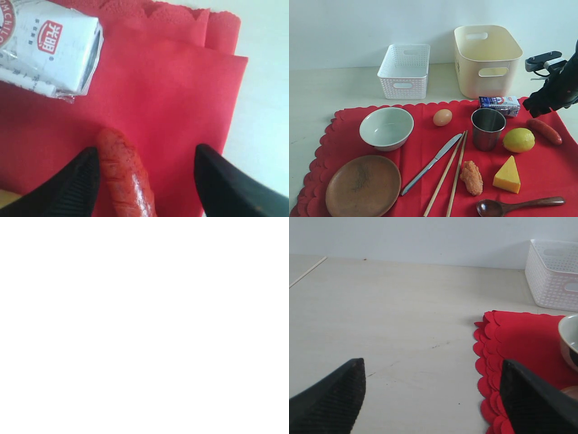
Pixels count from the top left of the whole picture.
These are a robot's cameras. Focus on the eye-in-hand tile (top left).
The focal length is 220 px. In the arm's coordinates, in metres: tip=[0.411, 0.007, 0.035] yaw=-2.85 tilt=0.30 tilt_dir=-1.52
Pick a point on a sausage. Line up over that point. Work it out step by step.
Sausage: at (124, 176)
Going straight down, the gripper lands at: (140, 141)
Gap right in the image ≈ -0.011 m
Gap up in the image ≈ -0.017 m
Image right, in the arm's axes = (cos(yaw), sin(yaw)) = (cos(-2.85), sin(-2.85)) = (-0.958, -0.287)
Image up, in the arm's axes = (-sin(yaw), cos(yaw)) = (0.287, -0.958)
Move = gap right · image right + gap up · image up = -0.011 · (-0.958, -0.287) + (-0.017) · (0.287, -0.958) = (0.006, 0.019) m
Target = tip + move = (0.411, 0.007) + (0.006, 0.019) = (0.417, 0.026) m
Distance to move = √(0.006² + 0.019²) = 0.01992 m
Already lined up (within 0.02 m)? 0.01992 < 0.02, so yes
